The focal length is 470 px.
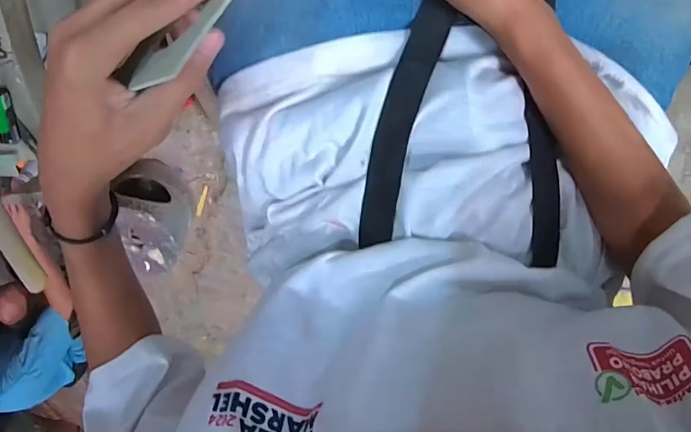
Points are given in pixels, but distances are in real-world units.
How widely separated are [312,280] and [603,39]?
0.251 metres

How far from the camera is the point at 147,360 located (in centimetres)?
29.2

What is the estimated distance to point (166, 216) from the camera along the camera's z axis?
3.451ft

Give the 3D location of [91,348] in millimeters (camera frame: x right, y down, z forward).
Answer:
(-180, 98, 289)

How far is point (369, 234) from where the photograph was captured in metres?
0.293

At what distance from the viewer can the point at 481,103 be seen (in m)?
0.262

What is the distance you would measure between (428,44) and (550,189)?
0.123 metres

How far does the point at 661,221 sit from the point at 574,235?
6.3cm

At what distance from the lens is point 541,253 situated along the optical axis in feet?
0.931

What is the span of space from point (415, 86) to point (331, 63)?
5.5cm

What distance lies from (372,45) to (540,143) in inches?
5.01

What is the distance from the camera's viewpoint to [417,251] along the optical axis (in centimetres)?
27.3

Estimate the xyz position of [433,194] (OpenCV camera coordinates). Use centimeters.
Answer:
(5.2, -1.3, 27.4)

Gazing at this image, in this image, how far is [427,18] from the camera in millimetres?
280

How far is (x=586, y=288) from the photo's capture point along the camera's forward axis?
0.955 ft

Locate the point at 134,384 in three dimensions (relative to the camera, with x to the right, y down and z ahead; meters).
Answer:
(-0.145, 0.118, 0.285)

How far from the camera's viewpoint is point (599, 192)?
0.275 m
